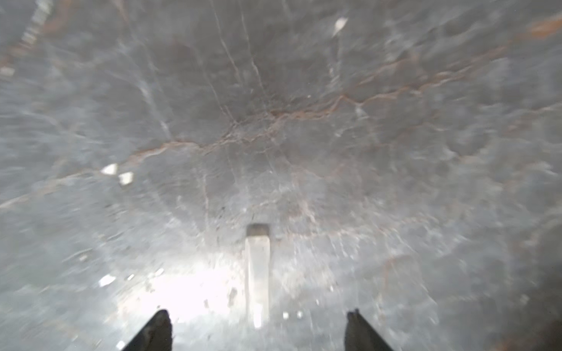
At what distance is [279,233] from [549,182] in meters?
0.135

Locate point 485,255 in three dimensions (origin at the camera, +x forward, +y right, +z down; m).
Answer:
(0.144, 0.108, 0.039)

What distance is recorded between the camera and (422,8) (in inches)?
4.17

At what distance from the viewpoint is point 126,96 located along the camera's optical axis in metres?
0.099

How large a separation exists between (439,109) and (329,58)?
2.14 inches

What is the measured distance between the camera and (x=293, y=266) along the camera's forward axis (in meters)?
0.131

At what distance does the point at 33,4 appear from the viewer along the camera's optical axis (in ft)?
0.283

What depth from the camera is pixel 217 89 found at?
0.103 m

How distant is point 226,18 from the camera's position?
9.7cm

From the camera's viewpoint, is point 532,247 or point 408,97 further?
point 532,247

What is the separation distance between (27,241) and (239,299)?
0.103 m

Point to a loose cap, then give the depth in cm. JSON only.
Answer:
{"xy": [257, 272], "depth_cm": 12.8}

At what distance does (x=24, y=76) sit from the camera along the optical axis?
0.301 ft

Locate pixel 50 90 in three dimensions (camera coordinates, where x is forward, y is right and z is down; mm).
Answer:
(94, -91, -31)

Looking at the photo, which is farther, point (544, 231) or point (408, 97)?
point (544, 231)

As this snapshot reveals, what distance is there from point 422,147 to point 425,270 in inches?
2.49

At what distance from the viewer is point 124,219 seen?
0.112 metres

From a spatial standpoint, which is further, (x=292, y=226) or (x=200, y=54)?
(x=292, y=226)
